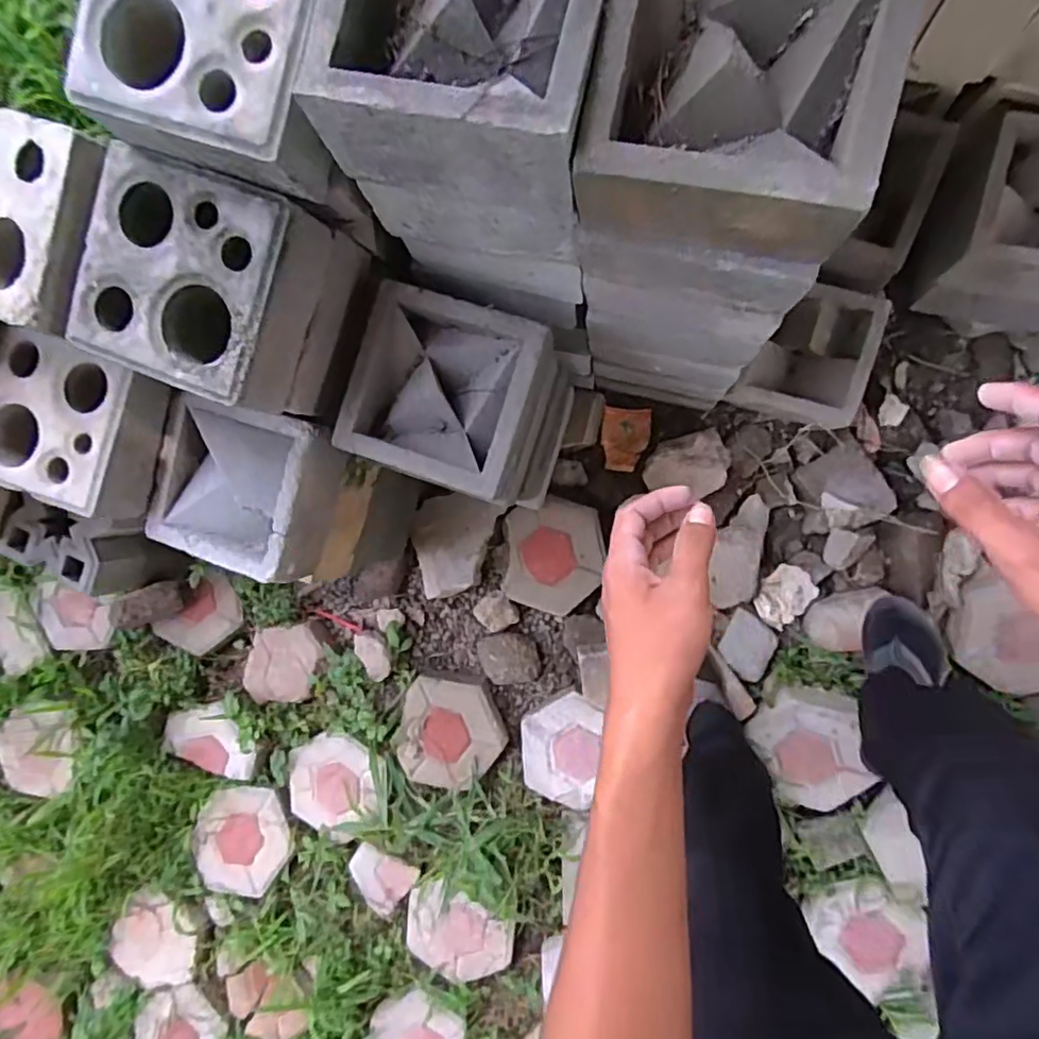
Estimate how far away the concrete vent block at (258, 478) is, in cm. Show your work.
Endpoints: (161, 471), (334, 511)
Actual size ≈ 22.6 cm
Size in pixels = √((334 − 161)² + (511 − 471)²) = 178 px
Focal length ≈ 630 px
Depth = focal length × actual size ÷ size in pixels = 630 × 22.6 ÷ 178 = 80.0 cm
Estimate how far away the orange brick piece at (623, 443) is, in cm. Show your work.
Endpoints: (625, 408), (625, 473)
Actual size ≈ 11.5 cm
Size in pixels = 473 − 408 = 65 px
Depth = focal length × actual size ÷ size in pixels = 630 × 11.5 ÷ 65 = 111.5 cm
